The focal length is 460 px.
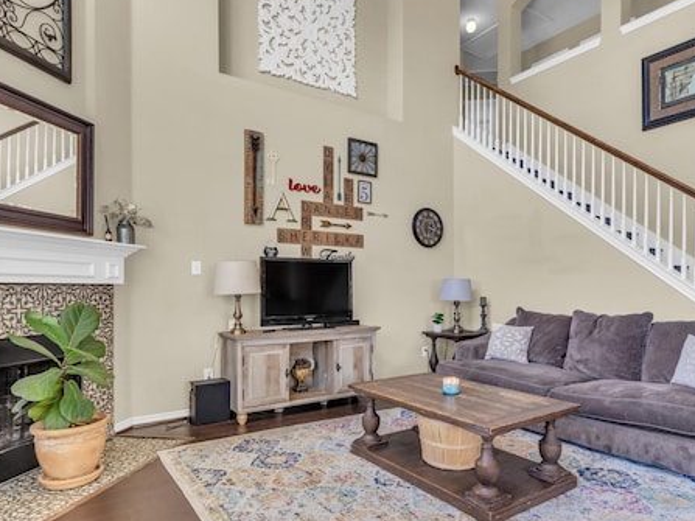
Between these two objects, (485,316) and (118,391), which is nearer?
(118,391)

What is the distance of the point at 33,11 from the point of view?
3.17m

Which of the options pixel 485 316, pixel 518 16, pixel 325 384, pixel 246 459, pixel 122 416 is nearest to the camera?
pixel 246 459

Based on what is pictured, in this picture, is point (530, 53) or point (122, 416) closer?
point (122, 416)

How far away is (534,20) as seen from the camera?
7243 millimetres

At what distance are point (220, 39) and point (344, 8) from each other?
158 centimetres

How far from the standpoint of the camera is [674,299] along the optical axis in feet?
12.2

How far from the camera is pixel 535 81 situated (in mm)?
6414

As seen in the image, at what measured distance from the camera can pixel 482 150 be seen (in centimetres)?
549

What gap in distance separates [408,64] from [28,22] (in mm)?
3791

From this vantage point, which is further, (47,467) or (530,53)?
(530,53)

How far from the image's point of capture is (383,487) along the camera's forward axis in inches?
96.5

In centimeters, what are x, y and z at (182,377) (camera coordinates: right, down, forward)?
(-138, 100, 397)

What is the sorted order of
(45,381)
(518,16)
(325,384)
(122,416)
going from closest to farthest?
(45,381) < (122,416) < (325,384) < (518,16)

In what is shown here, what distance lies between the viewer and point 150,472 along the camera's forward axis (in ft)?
9.19

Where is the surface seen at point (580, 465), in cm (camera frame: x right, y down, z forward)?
(144, 126, 268)

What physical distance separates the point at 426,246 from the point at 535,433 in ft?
8.87

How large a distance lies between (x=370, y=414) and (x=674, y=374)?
2127 millimetres

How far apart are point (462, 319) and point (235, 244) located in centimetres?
294

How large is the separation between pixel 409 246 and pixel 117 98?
125 inches

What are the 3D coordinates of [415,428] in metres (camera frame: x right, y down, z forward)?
(0.52, 1.25, 3.34)

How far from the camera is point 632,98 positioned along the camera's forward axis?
207 inches

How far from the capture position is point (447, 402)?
253cm
